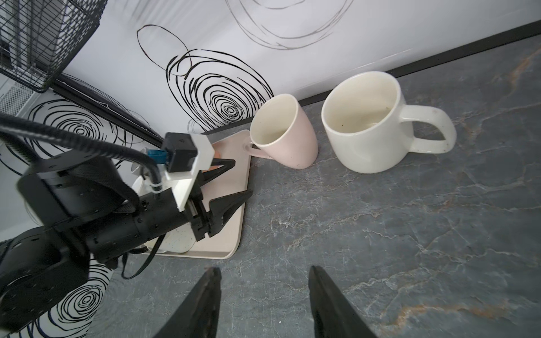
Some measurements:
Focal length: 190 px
gripper tip distance to the mug seen at 282,142 = 7 in.
gripper tip distance to the beige plastic tray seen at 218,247 = 12 in.
